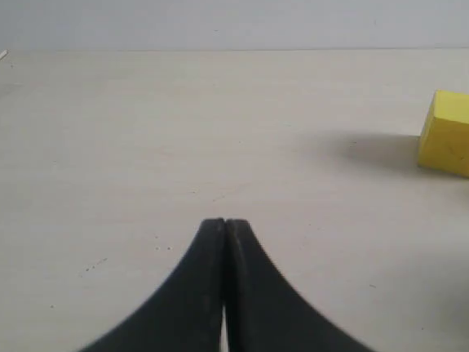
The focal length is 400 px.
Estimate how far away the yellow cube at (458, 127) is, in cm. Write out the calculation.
True size ≈ 8.2 cm
Edge pixels: (450, 173), (464, 94)
Apparent size = √((464 − 450)² + (173 − 94)²) = 80 px
Distance = focal length × true size ÷ apparent size = 400 × 8.2 ÷ 80 = 41.0 cm
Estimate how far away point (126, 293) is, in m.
0.30
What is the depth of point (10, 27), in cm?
64.9
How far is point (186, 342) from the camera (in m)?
0.06
